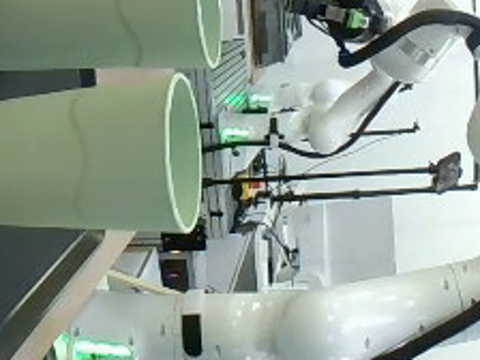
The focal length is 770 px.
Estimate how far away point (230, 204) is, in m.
2.830
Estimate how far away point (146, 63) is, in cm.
50.6
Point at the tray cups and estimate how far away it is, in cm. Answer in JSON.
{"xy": [61, 148], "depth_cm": 38.5}
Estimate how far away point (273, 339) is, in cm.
100.2
